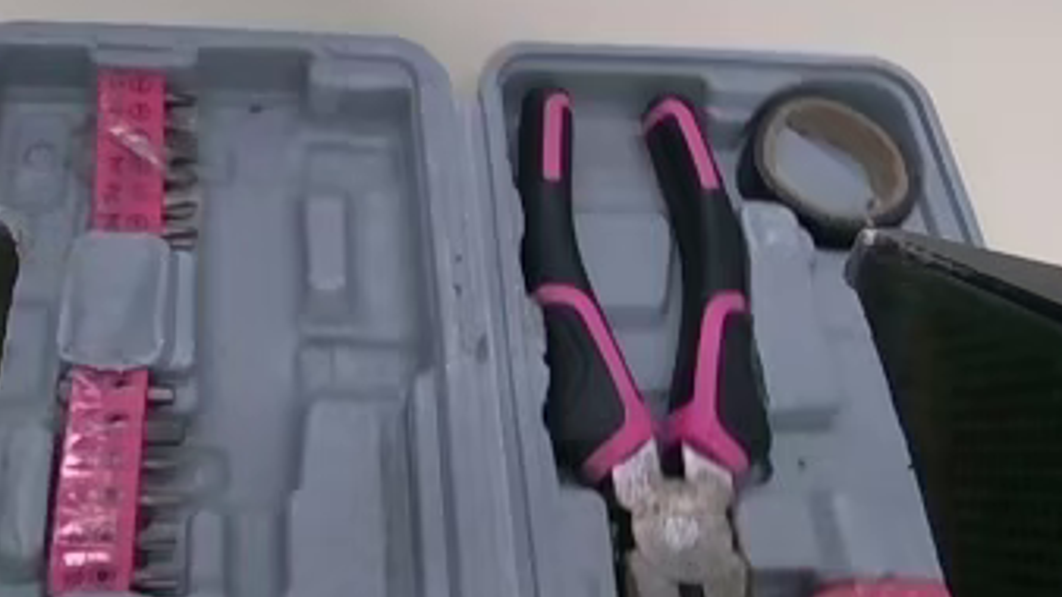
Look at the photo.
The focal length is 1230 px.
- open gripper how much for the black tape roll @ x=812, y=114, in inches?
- roughly 1.6 in
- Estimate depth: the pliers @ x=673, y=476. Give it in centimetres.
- I'd estimate 26.0 cm.
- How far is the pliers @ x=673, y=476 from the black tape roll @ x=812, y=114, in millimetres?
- Best guess: 108 mm.
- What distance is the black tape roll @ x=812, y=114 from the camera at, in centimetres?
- It's roughly 31.4 cm from the lens.
